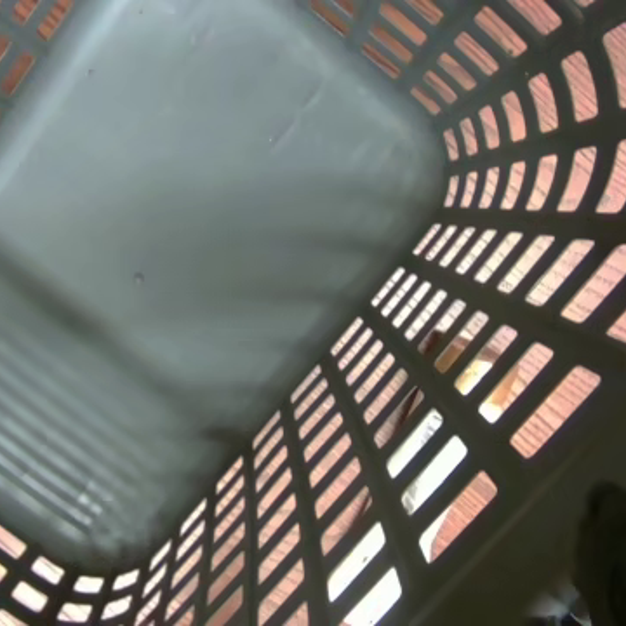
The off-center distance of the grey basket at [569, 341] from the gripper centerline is 0.08 metres to the right.
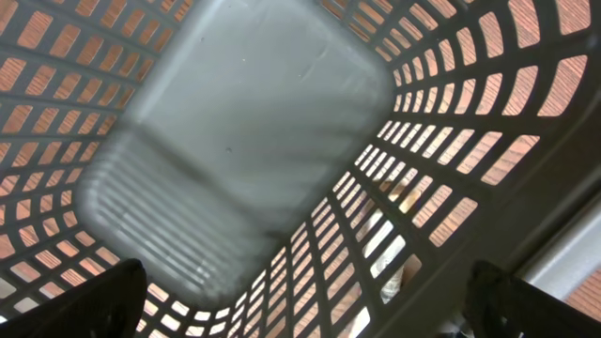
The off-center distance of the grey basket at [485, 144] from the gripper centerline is 0.10 metres to the right.
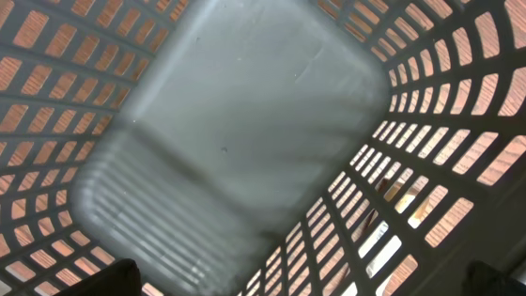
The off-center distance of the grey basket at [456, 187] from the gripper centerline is 0.08 metres to the right.
